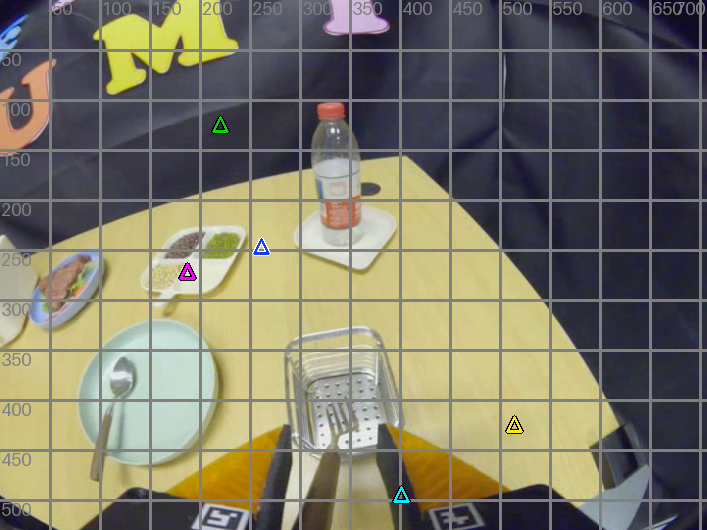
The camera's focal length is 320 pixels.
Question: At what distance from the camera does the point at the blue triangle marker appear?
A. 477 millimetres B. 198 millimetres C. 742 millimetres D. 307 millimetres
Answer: A

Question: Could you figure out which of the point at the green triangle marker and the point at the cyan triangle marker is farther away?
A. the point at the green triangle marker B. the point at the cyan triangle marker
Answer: A

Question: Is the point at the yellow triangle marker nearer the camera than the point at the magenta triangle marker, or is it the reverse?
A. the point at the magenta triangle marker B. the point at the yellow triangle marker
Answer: B

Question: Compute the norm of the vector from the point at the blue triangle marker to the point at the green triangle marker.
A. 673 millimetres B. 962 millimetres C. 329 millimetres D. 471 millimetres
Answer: D

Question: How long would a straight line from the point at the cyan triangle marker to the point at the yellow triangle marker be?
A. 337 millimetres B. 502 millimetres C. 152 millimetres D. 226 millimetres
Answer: D

